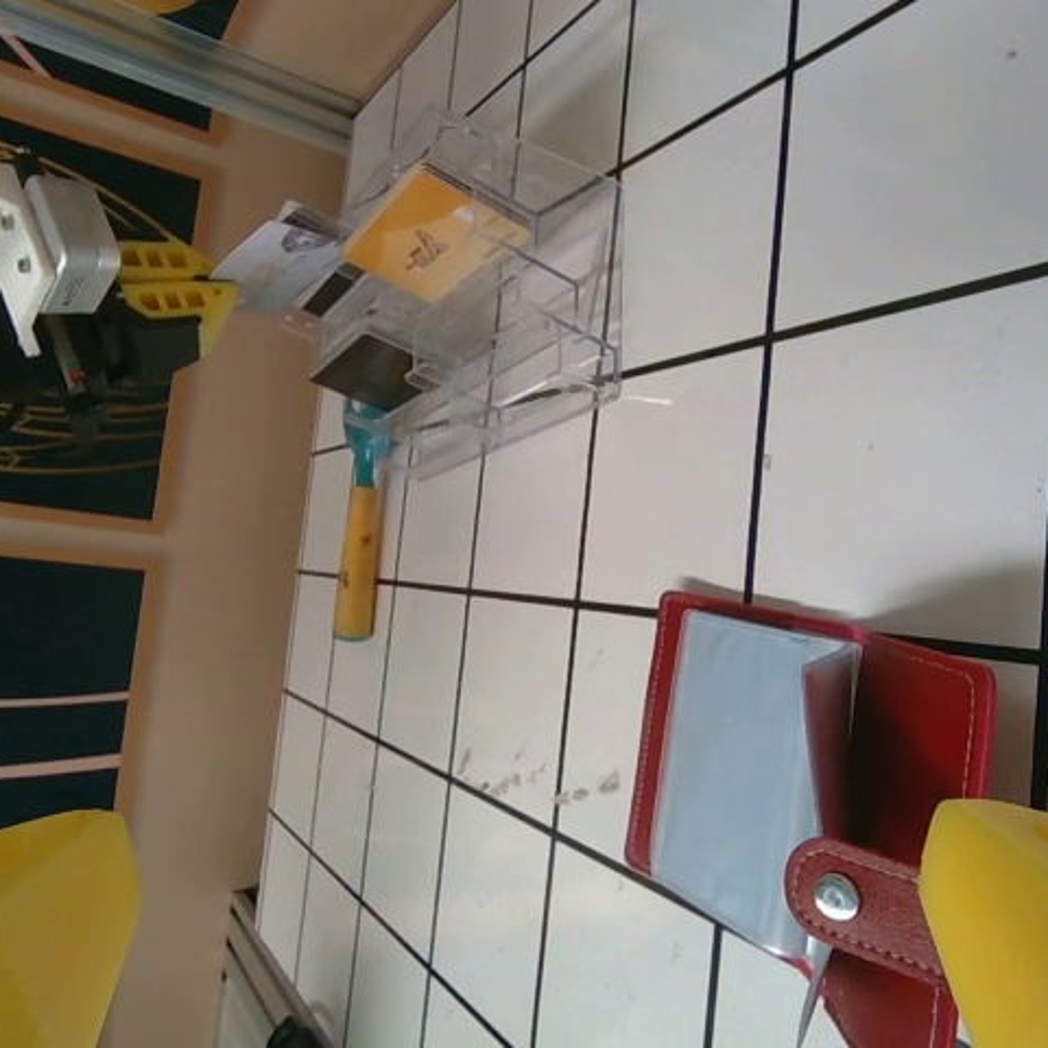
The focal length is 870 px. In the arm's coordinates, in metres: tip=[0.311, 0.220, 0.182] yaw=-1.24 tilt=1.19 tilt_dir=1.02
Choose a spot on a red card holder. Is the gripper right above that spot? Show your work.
Red card holder: pixel (924, 704)
Spot straight below the gripper: right of the picture
Error right in the picture ≈ -0.051 m
Error up in the picture ≈ 0.032 m
Picture right, in the arm's axes = (cos(yaw), sin(yaw)) = (cos(-1.24), sin(-1.24)) = (0.325, -0.946)
Picture up, in the arm's axes = (-sin(yaw), cos(yaw)) = (0.946, 0.325)
Move = error right × picture right + error up × picture up = -0.051 × (0.325, -0.946) + 0.032 × (0.946, 0.325) = (0.014, 0.059) m
Goal = tip + move = (0.311, 0.220) + (0.014, 0.059) = (0.325, 0.279) m
Length of the move = √(0.014² + 0.059²) = 0.061 m
Lined up (within 0.02 m)? 0.061 ≥ 0.02, so no
